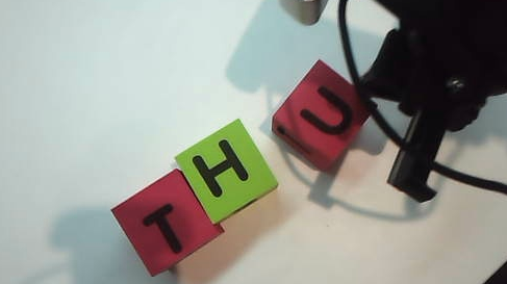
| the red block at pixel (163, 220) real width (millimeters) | 50 |
